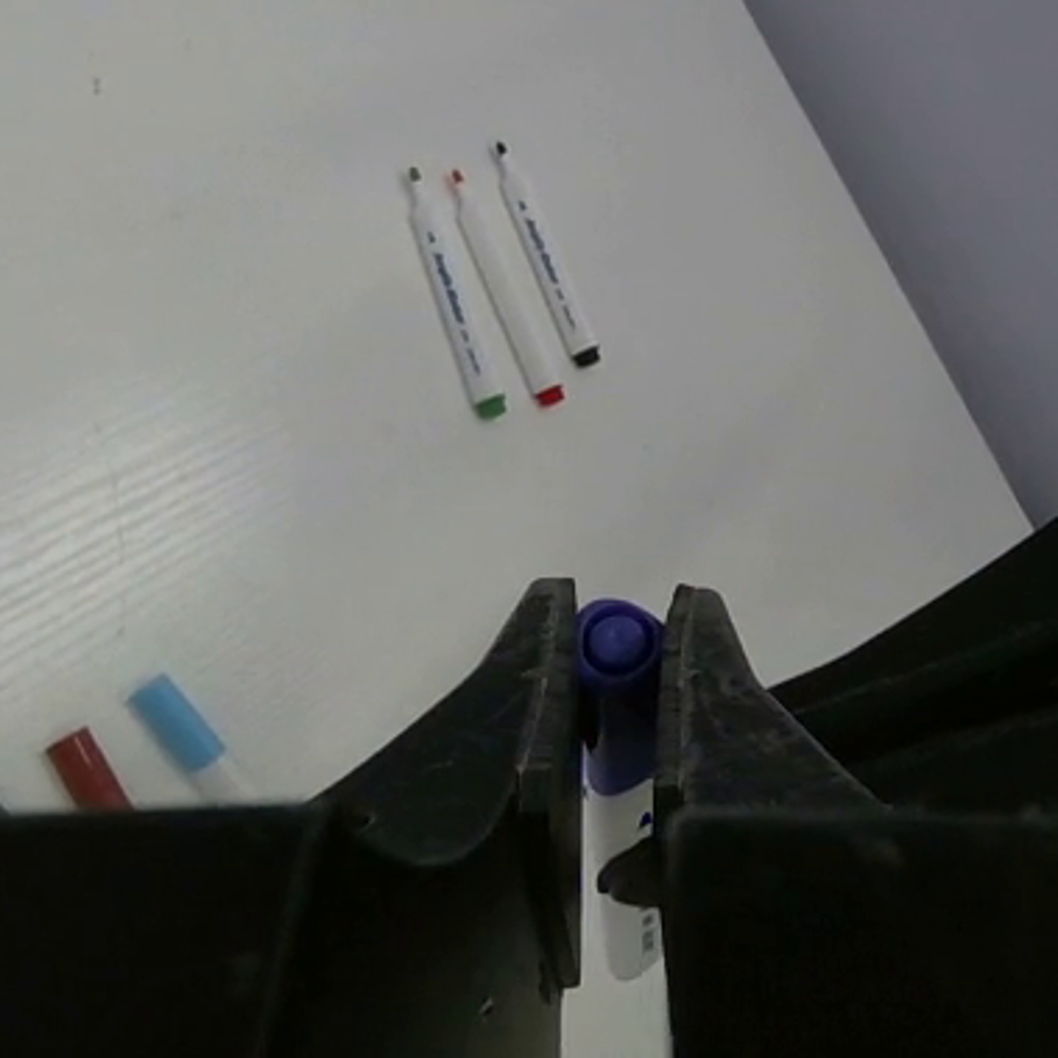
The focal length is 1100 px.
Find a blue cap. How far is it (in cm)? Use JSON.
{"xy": [182, 732], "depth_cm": 32.9}
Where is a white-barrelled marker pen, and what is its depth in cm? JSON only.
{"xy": [425, 221], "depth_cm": 45.5}
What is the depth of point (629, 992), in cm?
41.8
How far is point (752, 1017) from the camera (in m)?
0.030
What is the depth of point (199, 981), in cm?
3.1
